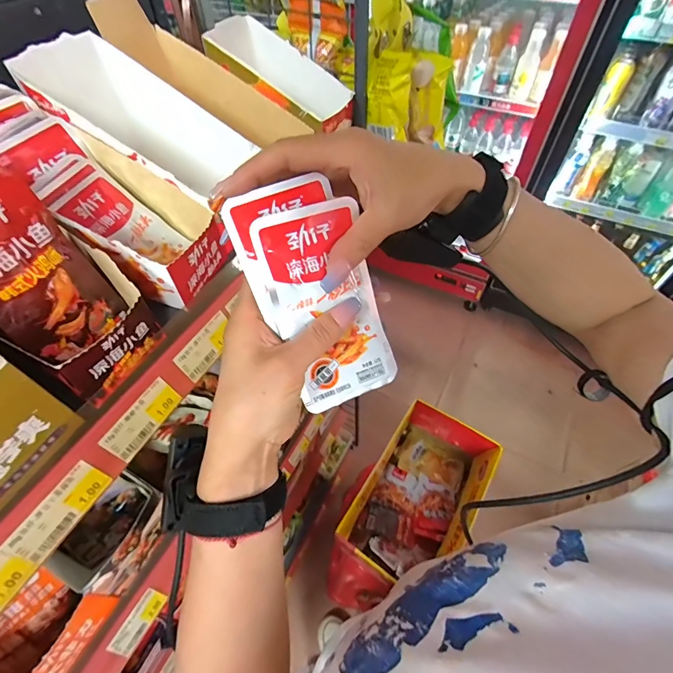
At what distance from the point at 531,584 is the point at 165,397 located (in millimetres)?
278

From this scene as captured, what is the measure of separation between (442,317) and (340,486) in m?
0.891

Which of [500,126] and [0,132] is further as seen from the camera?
[500,126]

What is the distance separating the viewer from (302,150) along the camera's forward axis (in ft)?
0.677

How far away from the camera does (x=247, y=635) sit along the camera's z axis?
23.0cm

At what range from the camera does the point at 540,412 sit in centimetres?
155.0

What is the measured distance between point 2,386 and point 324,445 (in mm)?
924

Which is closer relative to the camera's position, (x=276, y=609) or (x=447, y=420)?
(x=276, y=609)

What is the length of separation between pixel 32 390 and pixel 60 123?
0.227 m

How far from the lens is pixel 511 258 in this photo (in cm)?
28.9

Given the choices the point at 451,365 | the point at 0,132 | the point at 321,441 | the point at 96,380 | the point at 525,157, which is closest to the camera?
the point at 96,380

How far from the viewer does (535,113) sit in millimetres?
1303

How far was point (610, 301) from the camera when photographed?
11.95 inches

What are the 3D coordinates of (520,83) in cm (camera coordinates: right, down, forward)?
(66.9, -92.3, 134.4)

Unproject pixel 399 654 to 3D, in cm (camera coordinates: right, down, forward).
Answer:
(3.5, 17.7, 20.6)

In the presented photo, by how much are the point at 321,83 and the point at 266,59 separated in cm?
7.6

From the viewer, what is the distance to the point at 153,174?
0.308 meters

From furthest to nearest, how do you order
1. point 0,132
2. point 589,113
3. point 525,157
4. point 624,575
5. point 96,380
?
point 525,157 → point 589,113 → point 0,132 → point 96,380 → point 624,575

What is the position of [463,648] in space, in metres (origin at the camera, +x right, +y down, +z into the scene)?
(0.067, 0.165, 0.195)

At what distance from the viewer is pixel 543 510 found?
1478 millimetres

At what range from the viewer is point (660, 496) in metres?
0.228

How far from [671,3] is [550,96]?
0.343 m

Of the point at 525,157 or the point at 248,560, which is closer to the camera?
the point at 248,560
